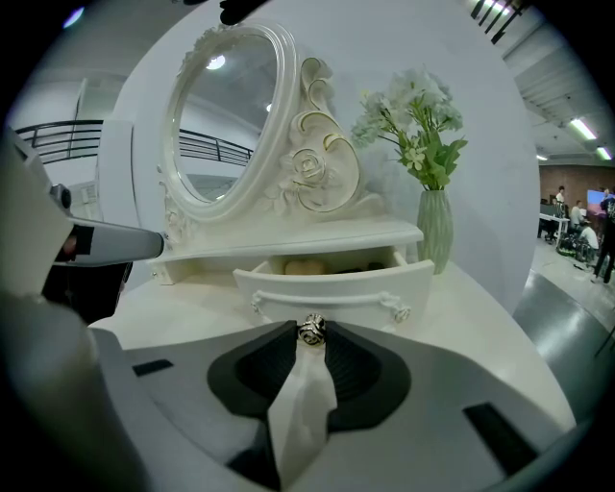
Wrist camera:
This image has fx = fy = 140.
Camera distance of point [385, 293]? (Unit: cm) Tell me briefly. About 9.4 cm.
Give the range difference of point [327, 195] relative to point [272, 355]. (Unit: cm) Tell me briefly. 17.4 cm behind.
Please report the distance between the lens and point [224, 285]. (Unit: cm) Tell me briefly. Approximately 29.2 cm.
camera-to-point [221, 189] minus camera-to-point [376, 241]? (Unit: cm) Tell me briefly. Around 372.4 cm, I think.
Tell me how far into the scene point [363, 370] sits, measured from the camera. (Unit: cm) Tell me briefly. 5.6 cm or so.
